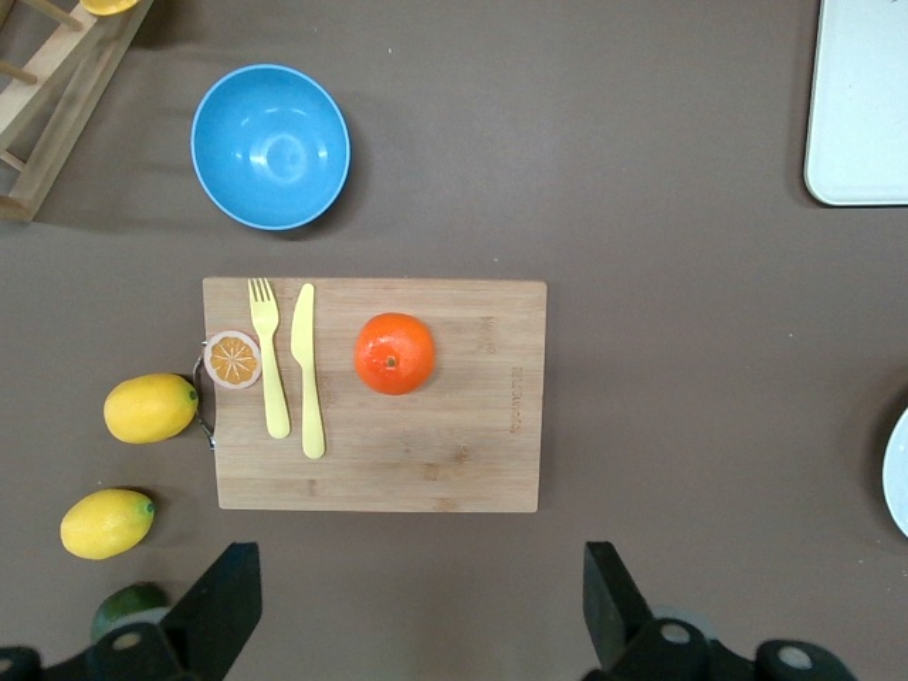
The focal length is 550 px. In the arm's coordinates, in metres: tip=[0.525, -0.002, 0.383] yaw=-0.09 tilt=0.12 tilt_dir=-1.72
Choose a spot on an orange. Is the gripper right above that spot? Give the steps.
Orange: pixel (395, 346)
Where the gripper would land: (450, 329)
Offset right in the picture ≈ -0.047 m
Offset up in the picture ≈ -0.003 m
Picture right, in the arm's axes = (cos(yaw), sin(yaw)) = (cos(-0.09), sin(-0.09)) = (0.996, -0.090)
Picture up, in the arm's axes = (-sin(yaw), cos(yaw)) = (0.090, 0.996)
Move = offset right × picture right + offset up × picture up = -0.047 × (0.996, -0.090) + (-0.003) × (0.090, 0.996) = (-0.047, 0.001) m
Goal = tip + move = (0.525, -0.002) + (-0.047, 0.001) = (0.478, -0.001) m
Distance to move = √((-0.047)² + 0.001²) = 0.047 m
Lined up (within 0.02 m)? 0.047 ≥ 0.02, so no
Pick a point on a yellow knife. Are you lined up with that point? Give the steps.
Yellow knife: pixel (304, 315)
Where the gripper would land: (450, 329)
Offset right in the picture ≈ -0.139 m
Offset up in the picture ≈ 0.018 m
Picture right, in the arm's axes = (cos(yaw), sin(yaw)) = (cos(-0.09), sin(-0.09)) = (0.996, -0.090)
Picture up, in the arm's axes = (-sin(yaw), cos(yaw)) = (0.090, 0.996)
Move = offset right × picture right + offset up × picture up = -0.139 × (0.996, -0.090) + 0.018 × (0.090, 0.996) = (-0.137, 0.030) m
Goal = tip + move = (0.525, -0.002) + (-0.137, 0.030) = (0.388, 0.028) m
Distance to move = √((-0.137)² + 0.030²) = 0.140 m
Lined up (within 0.02 m)? 0.140 ≥ 0.02, so no
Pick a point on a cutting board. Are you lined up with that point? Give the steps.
Cutting board: pixel (451, 446)
Where the gripper would land: (450, 329)
Offset right in the picture ≈ -0.001 m
Offset up in the picture ≈ -0.118 m
Picture right, in the arm's axes = (cos(yaw), sin(yaw)) = (cos(-0.09), sin(-0.09)) = (0.996, -0.090)
Picture up, in the arm's axes = (-sin(yaw), cos(yaw)) = (0.090, 0.996)
Move = offset right × picture right + offset up × picture up = -0.001 × (0.996, -0.090) + (-0.118) × (0.090, 0.996) = (-0.012, -0.117) m
Goal = tip + move = (0.525, -0.002) + (-0.012, -0.117) = (0.513, -0.119) m
Distance to move = √((-0.012)² + (-0.117)²) = 0.118 m
Lined up (within 0.02 m)? 0.118 ≥ 0.02, so no
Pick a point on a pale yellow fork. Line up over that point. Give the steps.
Pale yellow fork: pixel (263, 304)
Where the gripper would land: (450, 329)
Offset right in the picture ≈ -0.176 m
Offset up in the picture ≈ 0.030 m
Picture right, in the arm's axes = (cos(yaw), sin(yaw)) = (cos(-0.09), sin(-0.09)) = (0.996, -0.090)
Picture up, in the arm's axes = (-sin(yaw), cos(yaw)) = (0.090, 0.996)
Move = offset right × picture right + offset up × picture up = -0.176 × (0.996, -0.090) + 0.030 × (0.090, 0.996) = (-0.173, 0.046) m
Goal = tip + move = (0.525, -0.002) + (-0.173, 0.046) = (0.352, 0.044) m
Distance to move = √((-0.173)² + 0.046²) = 0.179 m
Lined up already (within 0.02 m)? 0.179 ≥ 0.02, so no
